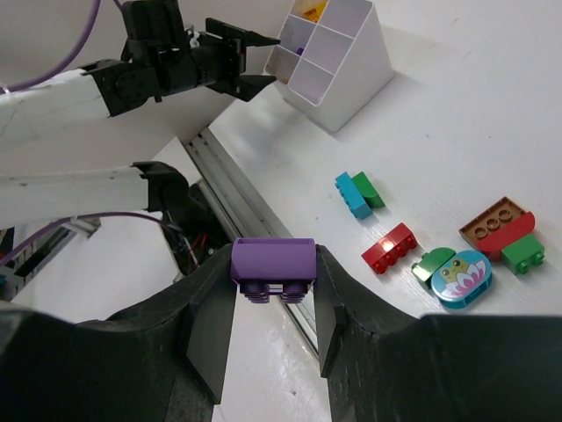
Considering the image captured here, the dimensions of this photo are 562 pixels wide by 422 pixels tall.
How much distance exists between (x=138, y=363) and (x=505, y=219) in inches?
16.08

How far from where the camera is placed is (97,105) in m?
0.420

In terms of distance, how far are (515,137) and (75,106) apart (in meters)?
0.533

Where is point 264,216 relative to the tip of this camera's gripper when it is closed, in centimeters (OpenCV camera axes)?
(-3.4, -0.6, 42.3)

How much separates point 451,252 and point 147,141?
0.688 meters

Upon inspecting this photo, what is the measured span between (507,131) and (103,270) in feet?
2.515

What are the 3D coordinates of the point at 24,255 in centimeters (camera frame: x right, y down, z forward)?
(-74.8, 13.2, 96.2)

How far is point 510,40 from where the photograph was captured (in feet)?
1.598

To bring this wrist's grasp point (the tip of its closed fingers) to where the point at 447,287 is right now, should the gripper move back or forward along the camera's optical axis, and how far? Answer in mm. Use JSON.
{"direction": "forward", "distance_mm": 201}

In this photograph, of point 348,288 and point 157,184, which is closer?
point 348,288

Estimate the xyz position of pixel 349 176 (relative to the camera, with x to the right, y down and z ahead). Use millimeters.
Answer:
(84, -45, 481)

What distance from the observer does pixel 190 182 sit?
709mm

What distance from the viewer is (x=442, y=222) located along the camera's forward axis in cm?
41.7

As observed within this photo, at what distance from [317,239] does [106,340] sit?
45.8 centimetres

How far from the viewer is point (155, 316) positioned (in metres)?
0.073

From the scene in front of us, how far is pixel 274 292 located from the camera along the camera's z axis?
13.6cm

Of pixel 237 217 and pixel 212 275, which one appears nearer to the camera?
pixel 212 275

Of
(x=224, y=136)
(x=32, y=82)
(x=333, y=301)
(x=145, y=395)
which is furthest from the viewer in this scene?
(x=224, y=136)

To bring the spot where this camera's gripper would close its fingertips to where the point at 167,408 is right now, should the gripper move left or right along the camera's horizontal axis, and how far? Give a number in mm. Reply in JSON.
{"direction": "left", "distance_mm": 20}

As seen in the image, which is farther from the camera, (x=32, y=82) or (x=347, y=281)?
(x=32, y=82)

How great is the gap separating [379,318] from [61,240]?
1013mm

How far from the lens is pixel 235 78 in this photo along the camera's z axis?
0.536 metres

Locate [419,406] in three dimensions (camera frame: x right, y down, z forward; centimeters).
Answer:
(1.3, 2.0, 3.5)

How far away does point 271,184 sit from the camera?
1.964ft

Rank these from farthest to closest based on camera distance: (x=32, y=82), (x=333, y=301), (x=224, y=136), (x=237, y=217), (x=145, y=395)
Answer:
(x=224, y=136) > (x=237, y=217) > (x=32, y=82) > (x=333, y=301) > (x=145, y=395)

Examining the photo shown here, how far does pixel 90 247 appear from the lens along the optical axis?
0.793 metres

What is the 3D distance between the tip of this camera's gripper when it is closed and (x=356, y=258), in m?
0.321
